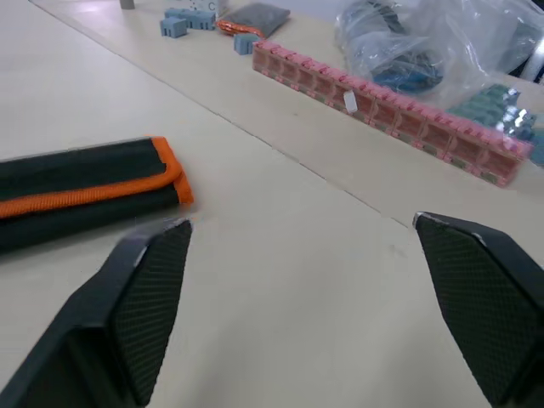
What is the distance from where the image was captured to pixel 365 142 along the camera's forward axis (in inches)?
11.00

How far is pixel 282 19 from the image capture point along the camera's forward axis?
1.766 ft

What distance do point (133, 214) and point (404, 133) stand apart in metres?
0.227

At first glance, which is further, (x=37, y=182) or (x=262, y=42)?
(x=262, y=42)

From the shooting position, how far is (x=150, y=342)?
70 millimetres

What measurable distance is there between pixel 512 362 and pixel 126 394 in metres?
0.075

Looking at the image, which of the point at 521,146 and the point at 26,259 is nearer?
the point at 26,259

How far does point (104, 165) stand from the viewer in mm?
204

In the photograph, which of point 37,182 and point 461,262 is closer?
point 461,262

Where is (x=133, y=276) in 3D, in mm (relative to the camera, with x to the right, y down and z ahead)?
(-26, 14, 62)

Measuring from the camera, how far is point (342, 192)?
0.224m

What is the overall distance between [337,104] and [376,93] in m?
0.041

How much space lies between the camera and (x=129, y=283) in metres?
0.061

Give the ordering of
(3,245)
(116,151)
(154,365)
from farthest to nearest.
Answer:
(116,151) > (3,245) > (154,365)

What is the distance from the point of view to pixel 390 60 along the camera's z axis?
0.350 m

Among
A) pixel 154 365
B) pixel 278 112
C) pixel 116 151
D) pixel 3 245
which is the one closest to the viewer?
pixel 154 365

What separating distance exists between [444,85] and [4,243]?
39.6cm

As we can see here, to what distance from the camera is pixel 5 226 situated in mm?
167

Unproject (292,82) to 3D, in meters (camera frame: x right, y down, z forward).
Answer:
(0.023, -0.127, 0.352)

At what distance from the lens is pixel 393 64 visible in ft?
1.153

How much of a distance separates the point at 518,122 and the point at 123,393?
1.145 ft

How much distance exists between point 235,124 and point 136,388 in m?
0.241

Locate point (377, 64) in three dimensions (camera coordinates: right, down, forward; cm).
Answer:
(11.4, -14.7, 35.1)
